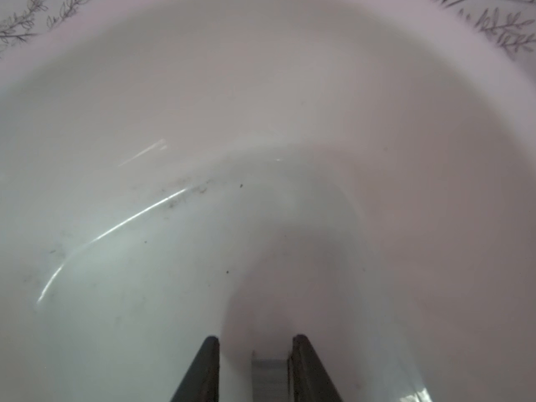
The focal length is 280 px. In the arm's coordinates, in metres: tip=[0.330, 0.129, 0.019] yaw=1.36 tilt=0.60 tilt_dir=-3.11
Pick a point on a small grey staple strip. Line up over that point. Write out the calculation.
Small grey staple strip: at (270, 371)
Going straight down, the gripper lands at: (254, 346)
Gap right in the picture ≈ 0.006 m
Gap up in the picture ≈ -0.007 m
Picture right, in the arm's axes = (cos(yaw), sin(yaw)) = (cos(1.36), sin(1.36)) = (0.209, 0.978)
Picture up, in the arm's axes = (-sin(yaw), cos(yaw)) = (-0.978, 0.209)
Move = gap right * picture right + gap up * picture up = 0.006 * (0.209, 0.978) + (-0.007) * (-0.978, 0.209) = (0.008, 0.004) m
New position = tip + move = (0.330, 0.129) + (0.008, 0.004) = (0.338, 0.133) m
Length of the move = sqrt(0.008^2 + 0.004^2) = 0.009 m
Already lined up (within 0.02 m)? 0.009 < 0.02, so yes
